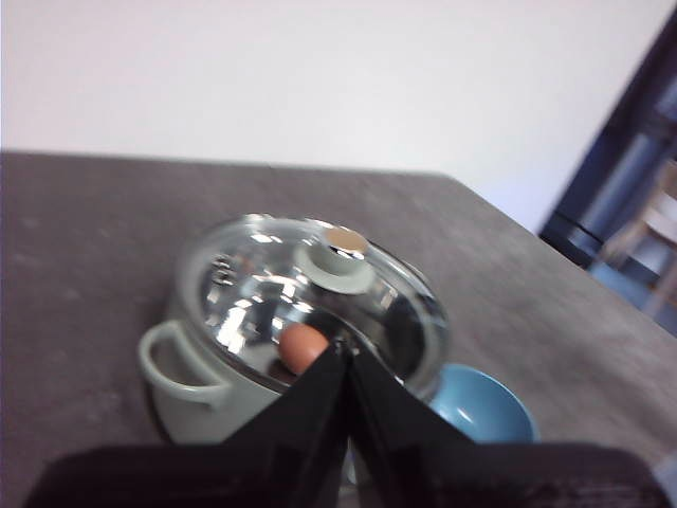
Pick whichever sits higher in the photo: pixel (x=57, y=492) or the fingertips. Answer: the fingertips
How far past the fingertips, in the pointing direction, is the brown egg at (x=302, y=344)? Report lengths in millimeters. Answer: 272 mm
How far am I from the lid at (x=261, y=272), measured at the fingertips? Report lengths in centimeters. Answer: 32.1 cm
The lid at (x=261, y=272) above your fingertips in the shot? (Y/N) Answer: Y
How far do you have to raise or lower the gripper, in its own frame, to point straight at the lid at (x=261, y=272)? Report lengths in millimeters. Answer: down: 99 mm
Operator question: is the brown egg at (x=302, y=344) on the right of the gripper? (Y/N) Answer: N
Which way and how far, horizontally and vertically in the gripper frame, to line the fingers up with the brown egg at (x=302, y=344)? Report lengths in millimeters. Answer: left: 41 mm, down: 162 mm
